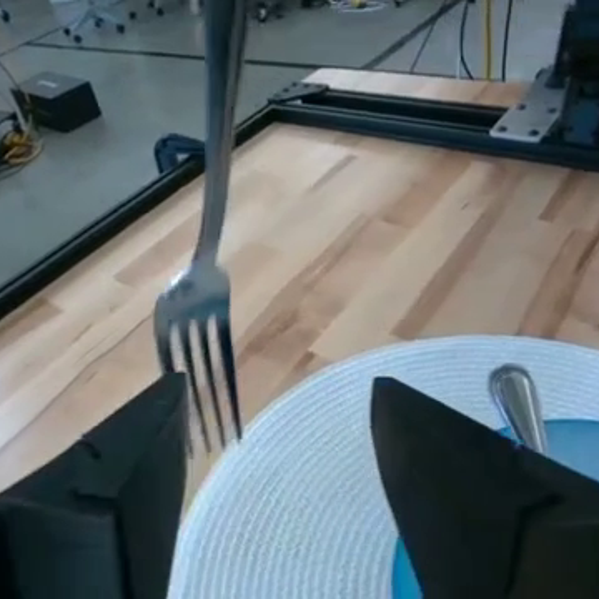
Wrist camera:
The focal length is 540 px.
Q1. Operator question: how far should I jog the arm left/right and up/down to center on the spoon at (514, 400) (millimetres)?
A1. Right: 119 millimeters / down: 71 millimeters.

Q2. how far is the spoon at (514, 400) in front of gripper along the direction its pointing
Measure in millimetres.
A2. Roughly 122 millimeters.

